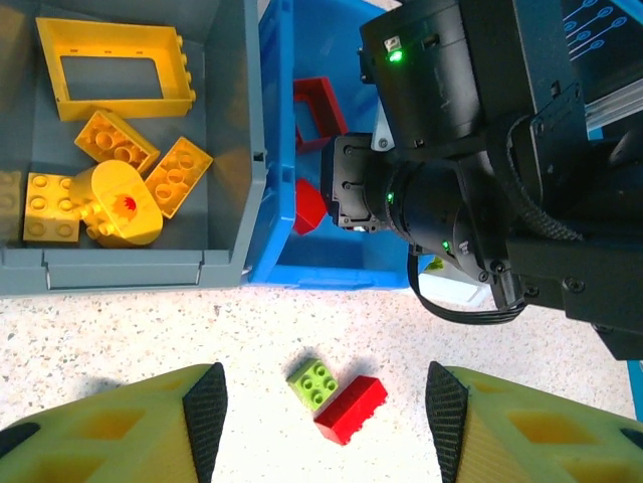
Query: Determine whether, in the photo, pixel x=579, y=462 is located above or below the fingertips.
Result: Below.
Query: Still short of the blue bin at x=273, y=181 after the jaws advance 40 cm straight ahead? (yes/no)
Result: No.
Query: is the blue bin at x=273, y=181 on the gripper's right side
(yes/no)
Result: No.
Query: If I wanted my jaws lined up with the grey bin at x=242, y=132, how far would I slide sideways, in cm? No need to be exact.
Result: Left 6 cm.
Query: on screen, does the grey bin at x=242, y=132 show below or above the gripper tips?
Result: Above.
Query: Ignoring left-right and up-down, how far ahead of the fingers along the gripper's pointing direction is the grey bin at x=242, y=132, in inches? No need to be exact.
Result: 8 in.
